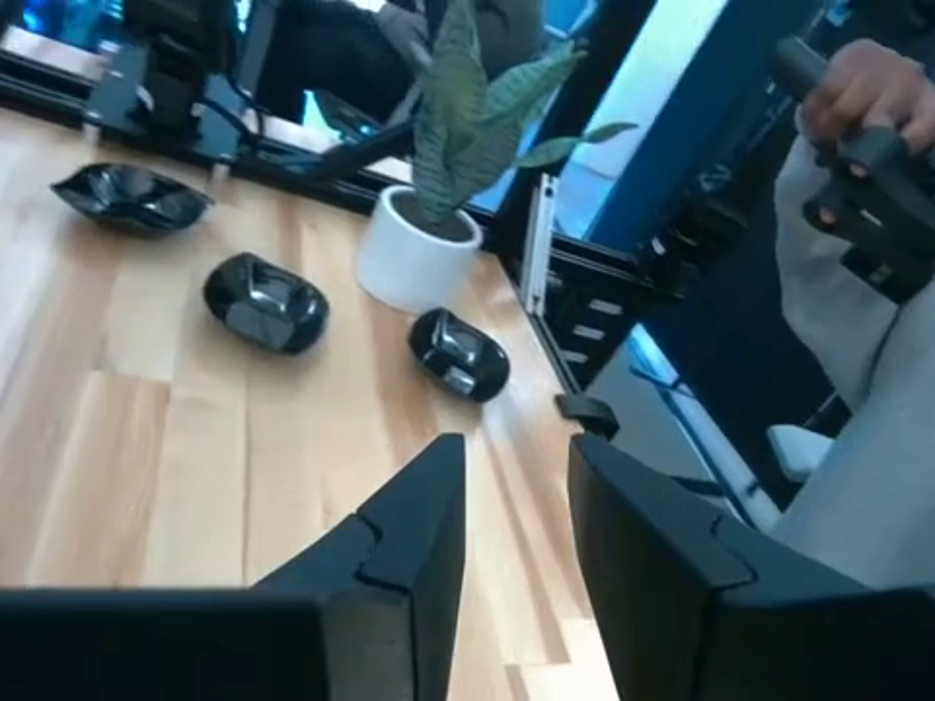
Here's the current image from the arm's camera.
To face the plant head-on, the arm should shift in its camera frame up.
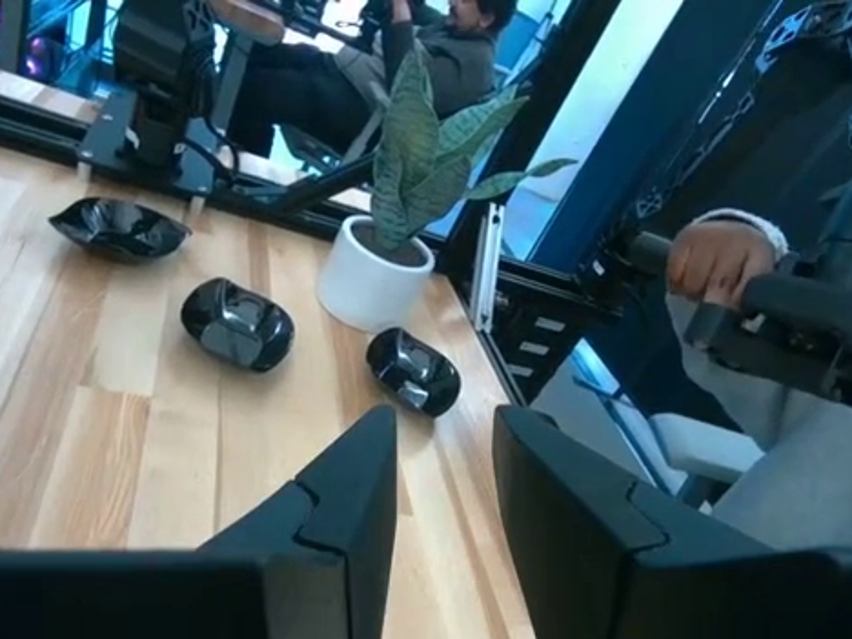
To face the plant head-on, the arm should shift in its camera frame up.
